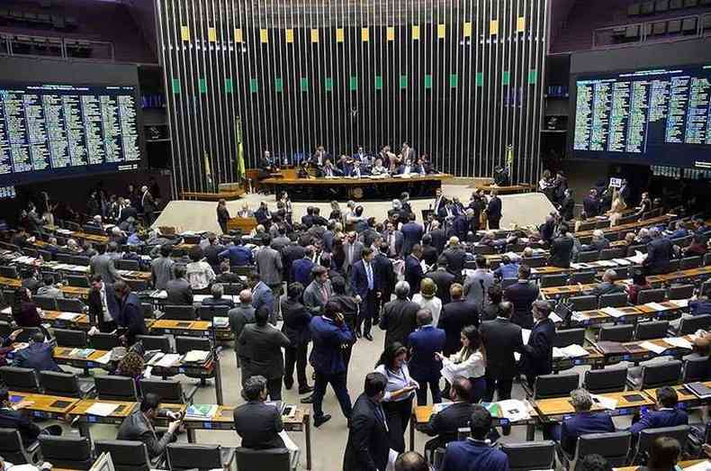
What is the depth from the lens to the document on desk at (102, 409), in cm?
525.0
